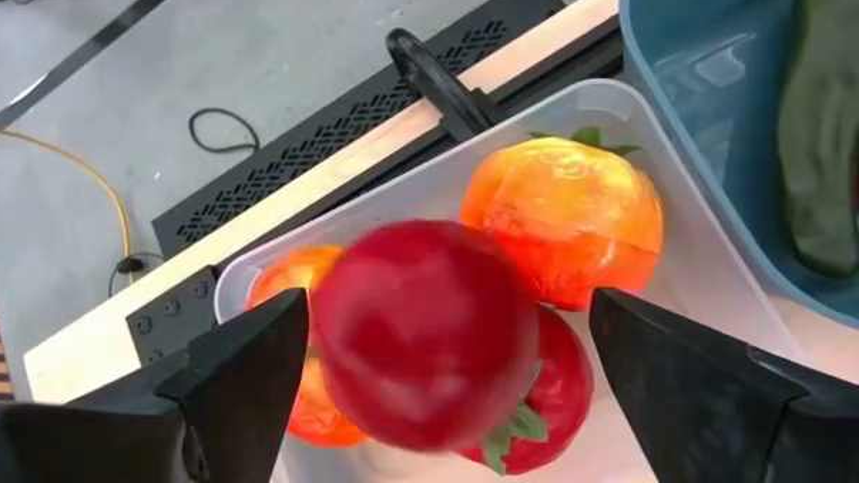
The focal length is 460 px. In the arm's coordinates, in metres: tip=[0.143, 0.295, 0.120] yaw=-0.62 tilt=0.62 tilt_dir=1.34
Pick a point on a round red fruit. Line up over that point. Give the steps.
Round red fruit: pixel (425, 332)
Where the gripper would land: (450, 312)
Gap right in the picture ~ -0.005 m
Gap up in the picture ~ -0.005 m
Picture right, in the arm's axes = (cos(yaw), sin(yaw)) = (cos(-0.62), sin(-0.62)) = (0.814, -0.581)
Picture up, in the arm's axes = (-sin(yaw), cos(yaw)) = (0.581, 0.814)
Move = gap right * picture right + gap up * picture up = -0.005 * (0.814, -0.581) + (-0.005) * (0.581, 0.814) = (-0.007, -0.001) m
New position = tip + move = (0.143, 0.295) + (-0.007, -0.001) = (0.136, 0.294) m
Distance to move = sqrt((-0.007)**2 + (-0.001)**2) = 0.007 m
Already lined up (within 0.02 m)? 0.007 < 0.02, so yes
